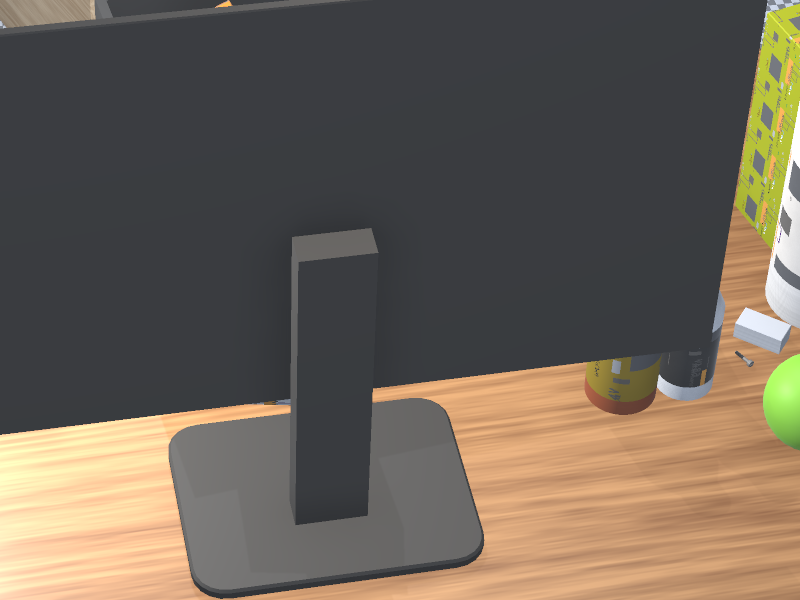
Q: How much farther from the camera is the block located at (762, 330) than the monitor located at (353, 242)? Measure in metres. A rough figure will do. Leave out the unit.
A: 0.3
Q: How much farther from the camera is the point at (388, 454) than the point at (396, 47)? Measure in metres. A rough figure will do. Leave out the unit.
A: 0.3
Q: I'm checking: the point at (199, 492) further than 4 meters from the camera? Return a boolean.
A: false
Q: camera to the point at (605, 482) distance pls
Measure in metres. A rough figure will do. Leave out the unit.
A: 2.0
